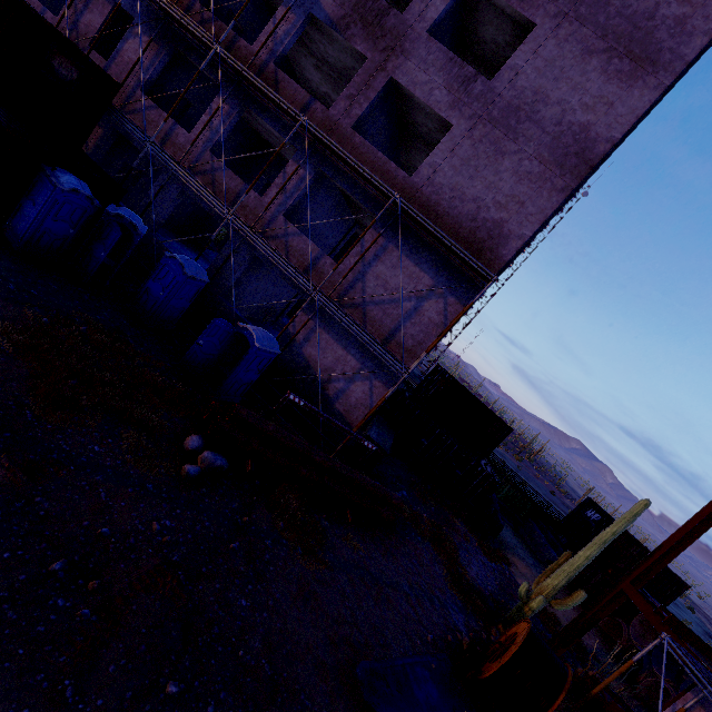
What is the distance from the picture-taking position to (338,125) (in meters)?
13.1

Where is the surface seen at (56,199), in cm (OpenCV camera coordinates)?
(-808, -421, 959)

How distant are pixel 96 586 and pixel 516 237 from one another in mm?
13685

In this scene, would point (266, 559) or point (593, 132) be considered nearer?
point (266, 559)

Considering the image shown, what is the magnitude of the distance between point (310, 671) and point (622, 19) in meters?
19.4

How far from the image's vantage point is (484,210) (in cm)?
1232

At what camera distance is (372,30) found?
41.7ft

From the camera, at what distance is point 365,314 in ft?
43.2

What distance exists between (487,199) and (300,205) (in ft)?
24.3

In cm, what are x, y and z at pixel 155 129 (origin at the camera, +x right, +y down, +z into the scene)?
(-806, -909, 1430)

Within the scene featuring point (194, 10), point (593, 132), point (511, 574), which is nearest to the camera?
point (593, 132)

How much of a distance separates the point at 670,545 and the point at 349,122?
1834 cm

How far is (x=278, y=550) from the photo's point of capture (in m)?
7.75

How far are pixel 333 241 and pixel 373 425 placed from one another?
10.7 metres

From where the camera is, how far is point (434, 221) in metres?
12.6

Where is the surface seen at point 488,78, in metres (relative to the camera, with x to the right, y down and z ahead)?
(5.97, -12.47, 15.99)

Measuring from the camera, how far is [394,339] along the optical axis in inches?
512

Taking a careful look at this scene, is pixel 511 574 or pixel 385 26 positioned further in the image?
pixel 511 574

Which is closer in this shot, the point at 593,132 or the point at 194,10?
the point at 593,132

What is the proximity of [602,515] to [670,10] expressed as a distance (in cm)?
2393

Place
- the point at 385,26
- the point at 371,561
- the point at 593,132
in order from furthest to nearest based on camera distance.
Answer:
the point at 385,26 → the point at 593,132 → the point at 371,561

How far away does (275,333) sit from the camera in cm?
1988

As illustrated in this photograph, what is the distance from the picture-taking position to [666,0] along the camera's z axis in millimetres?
11172
